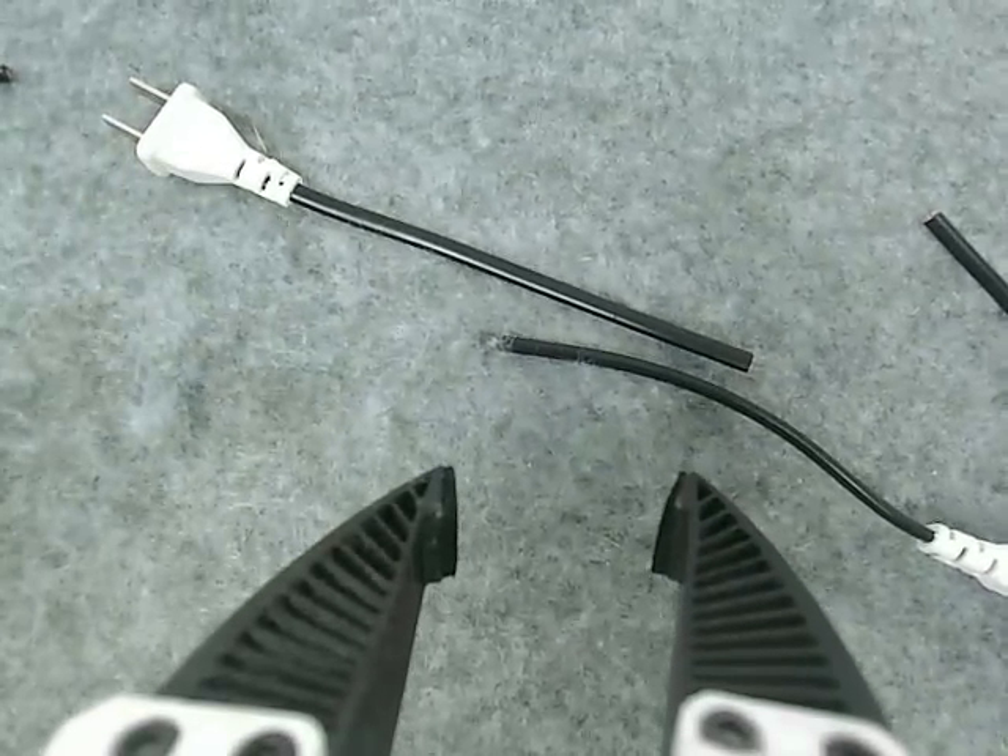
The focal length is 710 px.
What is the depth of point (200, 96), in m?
0.195
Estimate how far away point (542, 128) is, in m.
0.208
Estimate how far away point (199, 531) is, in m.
0.172
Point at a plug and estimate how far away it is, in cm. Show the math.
Position in the image: (191, 142)
Endpoints: (179, 176), (227, 120)
Size in the image = sqrt((227 - 179)**2 + (176 - 120)**2) = 74 px
True size ~ 2.0 cm
Distance = focal length * true size / size in the image = 710 * 2.0 / 74 = 19.2 cm
